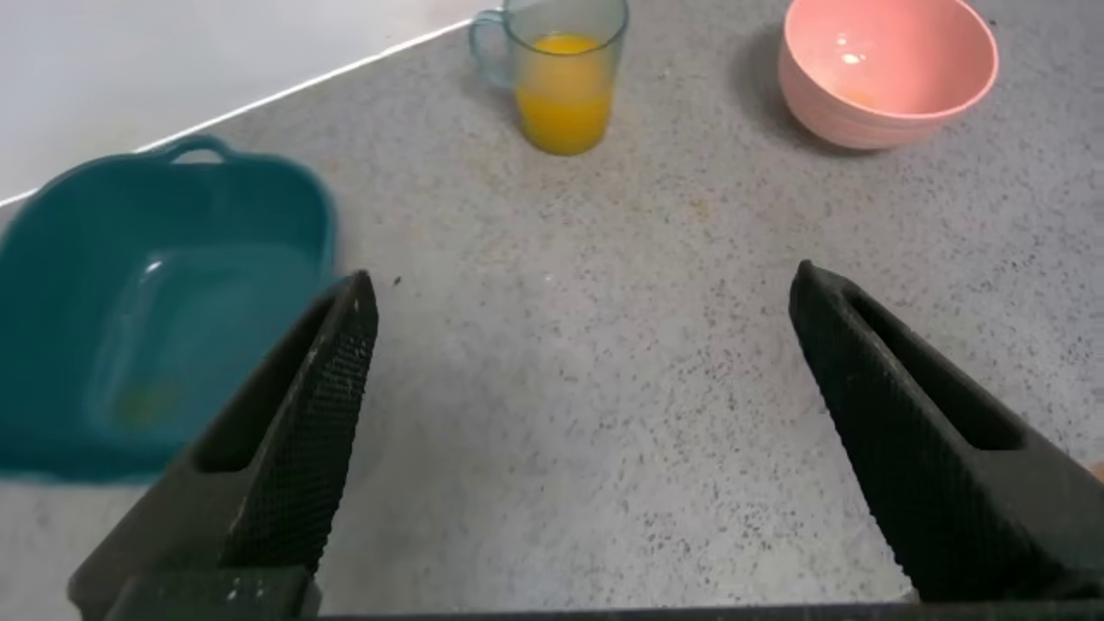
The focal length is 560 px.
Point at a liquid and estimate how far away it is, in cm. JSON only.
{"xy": [564, 76], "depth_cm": 37.2}
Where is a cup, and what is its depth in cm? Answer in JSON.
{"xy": [564, 33], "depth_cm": 40.6}
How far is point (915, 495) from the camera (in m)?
0.079
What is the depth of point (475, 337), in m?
0.394
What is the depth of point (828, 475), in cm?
34.9
